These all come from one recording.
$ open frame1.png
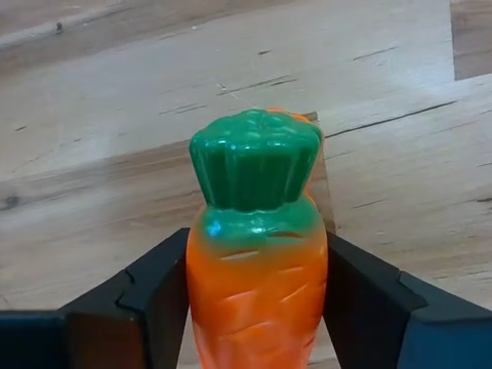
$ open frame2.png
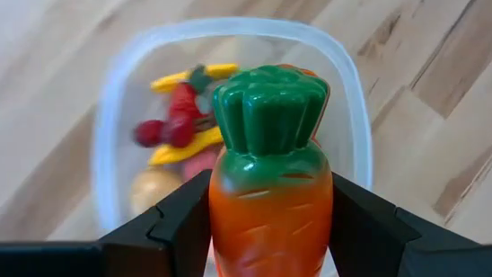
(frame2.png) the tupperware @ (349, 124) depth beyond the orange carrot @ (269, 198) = 0.151 metres
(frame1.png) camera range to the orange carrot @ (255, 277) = 0.078 metres
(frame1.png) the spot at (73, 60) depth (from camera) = 0.106 metres
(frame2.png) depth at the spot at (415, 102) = 0.229 metres
